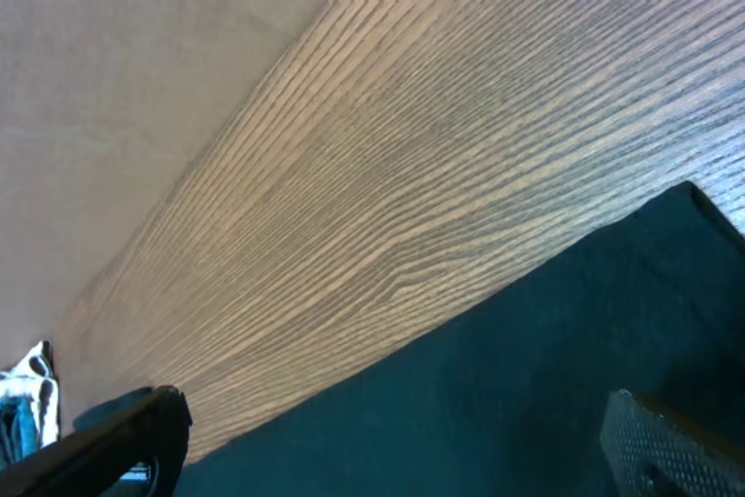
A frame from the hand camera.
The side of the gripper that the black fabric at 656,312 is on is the right.
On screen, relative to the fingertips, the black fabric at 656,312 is higher.
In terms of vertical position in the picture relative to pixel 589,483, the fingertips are further up.
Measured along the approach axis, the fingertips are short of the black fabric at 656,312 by 45 mm.
